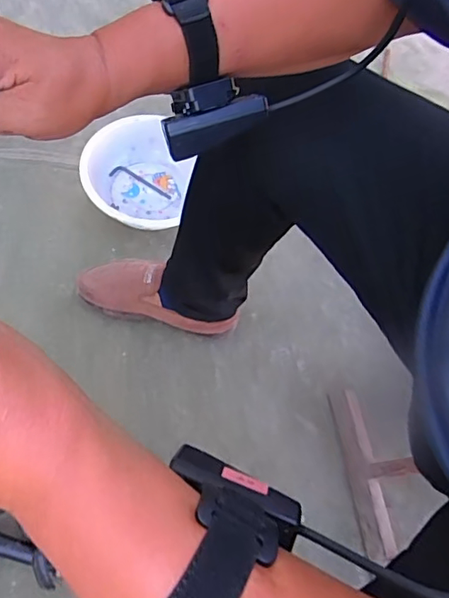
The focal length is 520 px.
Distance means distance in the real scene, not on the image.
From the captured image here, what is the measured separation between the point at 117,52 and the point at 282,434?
62.2 cm

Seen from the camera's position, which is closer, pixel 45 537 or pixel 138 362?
pixel 45 537

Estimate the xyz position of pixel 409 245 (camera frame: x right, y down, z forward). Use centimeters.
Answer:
(16.1, -5.5, 50.3)

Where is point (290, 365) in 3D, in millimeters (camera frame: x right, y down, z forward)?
(89, 91, 848)

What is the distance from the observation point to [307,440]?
807 mm

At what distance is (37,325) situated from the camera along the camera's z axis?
2.554ft

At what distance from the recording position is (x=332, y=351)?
2.948ft

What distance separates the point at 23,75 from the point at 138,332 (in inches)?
22.88

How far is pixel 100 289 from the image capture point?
0.768 meters

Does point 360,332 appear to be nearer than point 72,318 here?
No

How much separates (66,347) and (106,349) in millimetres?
61

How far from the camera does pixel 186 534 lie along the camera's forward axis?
225 mm

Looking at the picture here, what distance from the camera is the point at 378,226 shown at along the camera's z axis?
50.7 centimetres

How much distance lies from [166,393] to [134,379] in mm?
50

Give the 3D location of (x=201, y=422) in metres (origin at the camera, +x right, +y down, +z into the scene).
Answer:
(-0.042, 0.163, 0.761)

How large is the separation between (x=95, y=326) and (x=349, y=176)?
1.520 ft

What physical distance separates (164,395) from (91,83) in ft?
1.809

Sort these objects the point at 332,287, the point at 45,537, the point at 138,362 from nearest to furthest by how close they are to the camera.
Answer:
the point at 45,537
the point at 138,362
the point at 332,287

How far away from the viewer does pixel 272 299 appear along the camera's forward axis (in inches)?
35.06

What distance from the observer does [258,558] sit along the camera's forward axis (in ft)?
0.769

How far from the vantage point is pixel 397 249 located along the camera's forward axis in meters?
0.507

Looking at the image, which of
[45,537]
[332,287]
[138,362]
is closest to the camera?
[45,537]
